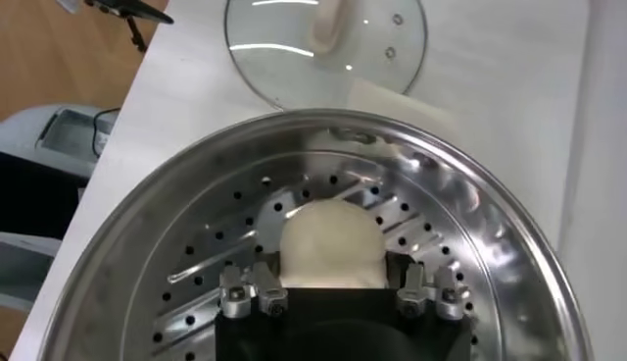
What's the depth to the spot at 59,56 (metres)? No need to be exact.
about 1.14 metres

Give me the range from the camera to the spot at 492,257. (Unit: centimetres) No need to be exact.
about 22 centimetres

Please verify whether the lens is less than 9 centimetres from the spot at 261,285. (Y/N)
N

